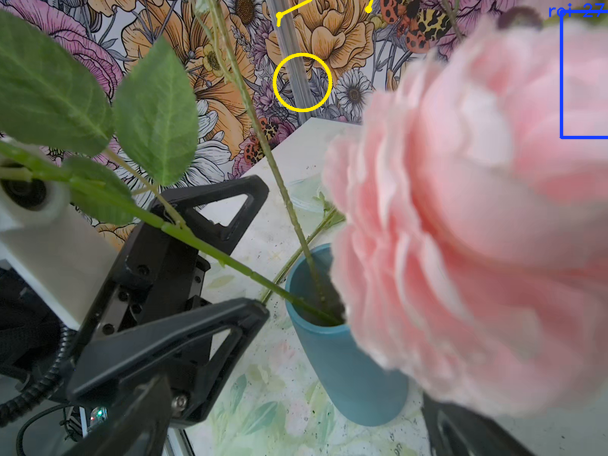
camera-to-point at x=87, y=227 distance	14.0 cm
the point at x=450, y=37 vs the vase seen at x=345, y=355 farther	the point at x=450, y=37
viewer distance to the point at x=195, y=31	60.5 cm
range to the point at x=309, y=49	74.8 cm
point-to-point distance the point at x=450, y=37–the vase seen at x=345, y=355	57.9 cm
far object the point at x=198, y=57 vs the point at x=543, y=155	the point at x=198, y=57
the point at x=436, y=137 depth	5.8 cm
